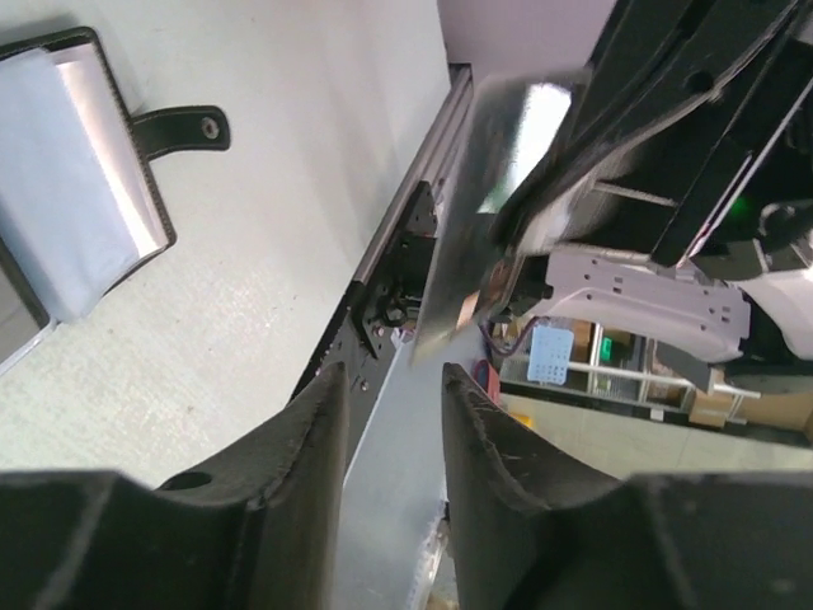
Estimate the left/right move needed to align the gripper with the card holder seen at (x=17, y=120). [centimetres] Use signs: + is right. -13.9
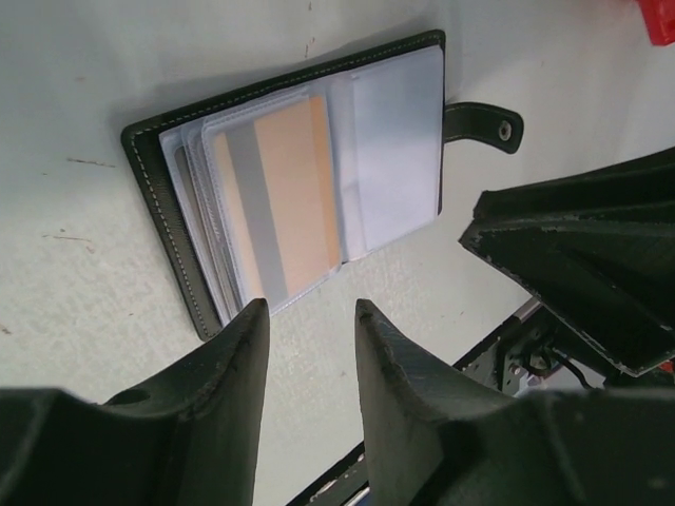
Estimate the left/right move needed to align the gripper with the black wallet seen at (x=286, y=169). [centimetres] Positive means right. -1.0
